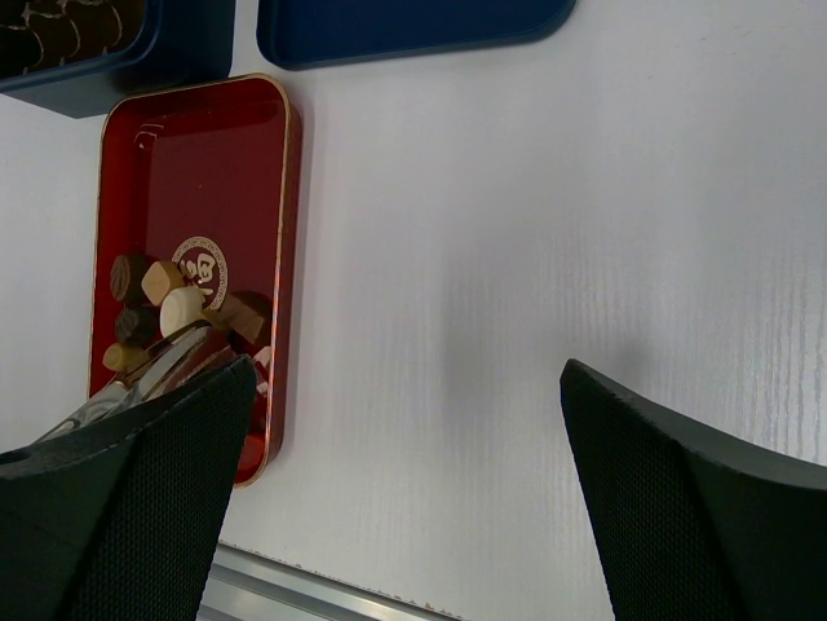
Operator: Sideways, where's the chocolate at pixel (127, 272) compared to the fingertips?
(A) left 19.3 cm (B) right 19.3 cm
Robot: (A) left 19.3 cm
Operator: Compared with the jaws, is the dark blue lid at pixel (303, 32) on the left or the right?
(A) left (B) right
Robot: (A) left
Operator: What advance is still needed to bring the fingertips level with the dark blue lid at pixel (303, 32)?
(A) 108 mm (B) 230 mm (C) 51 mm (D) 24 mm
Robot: (B) 230 mm
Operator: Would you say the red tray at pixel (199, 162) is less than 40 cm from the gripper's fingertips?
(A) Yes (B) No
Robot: (A) Yes
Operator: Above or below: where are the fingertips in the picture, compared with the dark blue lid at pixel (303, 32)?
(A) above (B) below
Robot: (B) below
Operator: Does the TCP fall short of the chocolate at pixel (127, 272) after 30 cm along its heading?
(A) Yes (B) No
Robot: (B) No
